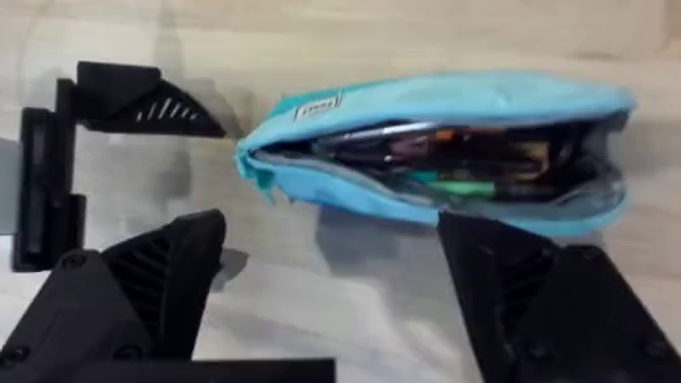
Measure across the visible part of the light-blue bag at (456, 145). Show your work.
Real span ≈ 21.3 cm
Endpoints: (259, 126), (607, 160)
Span in pixels = √((607 - 259)² + (160 - 126)²) = 350 px
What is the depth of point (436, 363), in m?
0.338
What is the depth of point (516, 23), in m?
0.319
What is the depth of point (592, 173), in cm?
27.8
